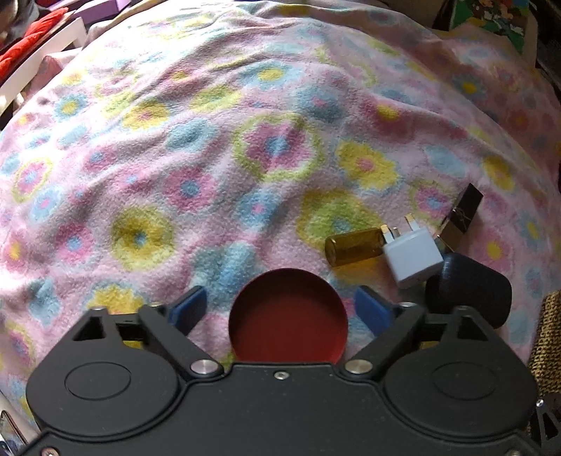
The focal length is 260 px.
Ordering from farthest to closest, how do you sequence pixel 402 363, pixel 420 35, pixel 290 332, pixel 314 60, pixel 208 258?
pixel 420 35, pixel 314 60, pixel 208 258, pixel 290 332, pixel 402 363

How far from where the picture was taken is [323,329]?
125mm

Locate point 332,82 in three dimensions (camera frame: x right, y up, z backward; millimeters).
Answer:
(50, 149, -233)

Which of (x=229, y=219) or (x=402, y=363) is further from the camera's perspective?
(x=229, y=219)

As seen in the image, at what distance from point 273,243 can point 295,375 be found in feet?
0.411

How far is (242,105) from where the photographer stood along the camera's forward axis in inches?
8.88

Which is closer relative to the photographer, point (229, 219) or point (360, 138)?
point (229, 219)

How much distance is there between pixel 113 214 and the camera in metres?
0.177

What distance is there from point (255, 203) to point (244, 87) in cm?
13.8

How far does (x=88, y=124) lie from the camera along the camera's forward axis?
0.235m

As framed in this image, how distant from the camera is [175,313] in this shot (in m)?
0.100

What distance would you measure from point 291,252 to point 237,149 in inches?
3.72

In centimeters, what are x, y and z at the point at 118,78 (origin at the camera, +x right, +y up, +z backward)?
(-24.4, 22.4, -28.3)

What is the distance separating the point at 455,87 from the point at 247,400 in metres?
0.524

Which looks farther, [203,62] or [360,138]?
[203,62]

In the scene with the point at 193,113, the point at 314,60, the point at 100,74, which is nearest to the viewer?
the point at 193,113

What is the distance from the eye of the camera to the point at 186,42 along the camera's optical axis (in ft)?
0.992

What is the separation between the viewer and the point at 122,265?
164 mm

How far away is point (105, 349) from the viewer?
61 mm

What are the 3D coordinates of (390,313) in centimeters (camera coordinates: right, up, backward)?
(4.4, -3.4, -9.7)

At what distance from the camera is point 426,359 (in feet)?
0.200

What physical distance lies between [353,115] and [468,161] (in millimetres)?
143

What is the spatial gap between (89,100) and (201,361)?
386mm
